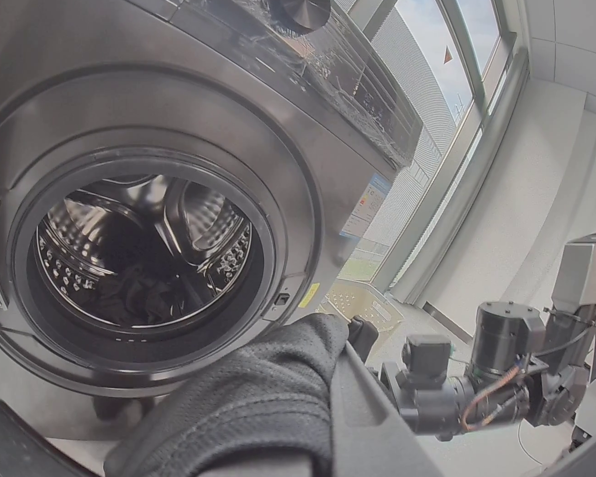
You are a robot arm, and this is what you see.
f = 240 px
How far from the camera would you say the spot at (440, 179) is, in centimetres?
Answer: About 179 cm
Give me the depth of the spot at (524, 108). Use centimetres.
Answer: About 145 cm
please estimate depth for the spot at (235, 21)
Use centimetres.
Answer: About 14 cm
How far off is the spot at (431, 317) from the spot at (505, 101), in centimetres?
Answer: About 221 cm
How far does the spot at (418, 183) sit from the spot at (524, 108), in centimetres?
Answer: About 145 cm
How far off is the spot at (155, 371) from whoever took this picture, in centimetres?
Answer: About 32 cm
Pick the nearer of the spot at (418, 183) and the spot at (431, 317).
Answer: The spot at (418, 183)
